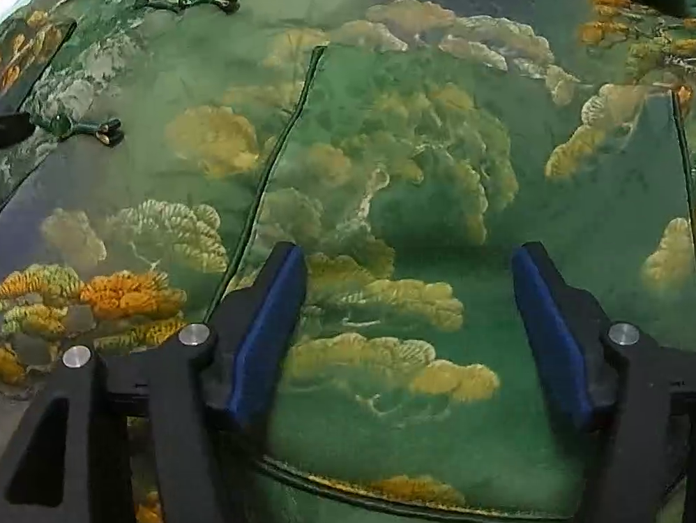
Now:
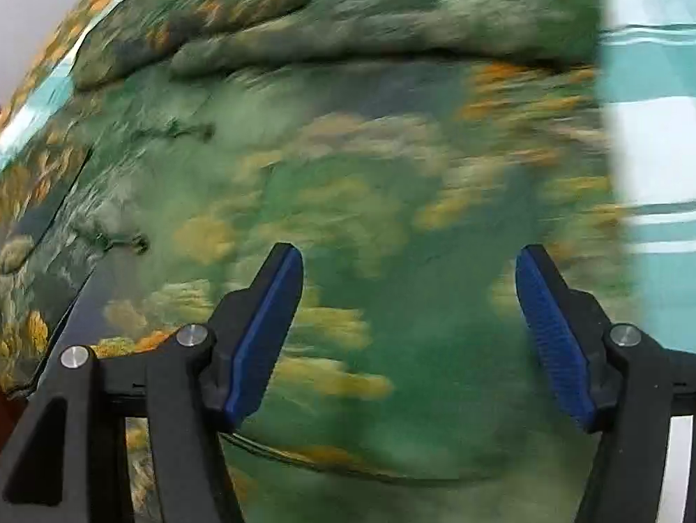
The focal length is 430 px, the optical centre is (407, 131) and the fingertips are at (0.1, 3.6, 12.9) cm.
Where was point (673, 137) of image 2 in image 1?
out of view
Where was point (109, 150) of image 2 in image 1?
[95, 24]
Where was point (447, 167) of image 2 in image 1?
[567, 92]
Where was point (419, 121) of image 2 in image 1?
[523, 30]
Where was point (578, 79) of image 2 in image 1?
[691, 25]
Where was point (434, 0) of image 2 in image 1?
out of view
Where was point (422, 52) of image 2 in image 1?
out of view
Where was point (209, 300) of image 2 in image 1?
[216, 243]
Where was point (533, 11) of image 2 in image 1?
out of view
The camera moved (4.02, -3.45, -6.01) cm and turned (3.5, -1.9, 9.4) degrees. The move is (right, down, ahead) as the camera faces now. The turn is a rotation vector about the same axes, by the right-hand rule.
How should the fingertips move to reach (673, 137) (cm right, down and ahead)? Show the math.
Same point in image 1: out of view, so can't triangulate
Depth ≈ 20.7 cm
Right of the camera ≈ 14.9 cm
Down from the camera ≈ 0.3 cm
Offset = (right, down, depth) - fingertips = (14.9, 0.3, 20.7) - (0.1, 3.6, 12.9) = (14.8, -3.3, 7.8) cm
Between the fingers? no
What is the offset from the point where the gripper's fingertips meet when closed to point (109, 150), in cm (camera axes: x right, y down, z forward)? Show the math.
Same point in image 1: (95, 24)
Lens distortion: too large to triangulate
Depth ≈ 26.0 cm
Right of the camera ≈ -21.9 cm
Down from the camera ≈ 1.4 cm
Offset = (right, down, depth) - fingertips = (-21.9, 1.4, 26.0) - (0.1, 3.6, 12.9) = (-22.0, -2.2, 13.1) cm
Between the fingers? no
